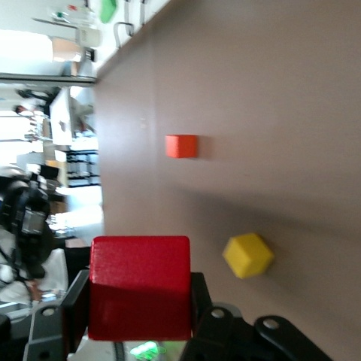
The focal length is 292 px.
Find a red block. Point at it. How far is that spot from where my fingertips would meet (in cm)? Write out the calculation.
Where the fingertips would meet: pixel (143, 287), depth ≈ 16.4 cm
Red block: pixel (139, 287), depth ≈ 14.1 cm
Forward = object depth - fingertip depth = 14.1 - 16.4 = -2.3 cm
Right of the fingertips ≈ -0.1 cm
Down from the fingertips ≈ -0.8 cm
Total distance = sqrt(forward^2 + right^2 + down^2) = sqrt((-2.3)^2 + (-0.1)^2 + (-0.8)^2) = 2.4 cm
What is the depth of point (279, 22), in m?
0.412
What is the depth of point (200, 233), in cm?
67.1
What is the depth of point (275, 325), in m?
0.104
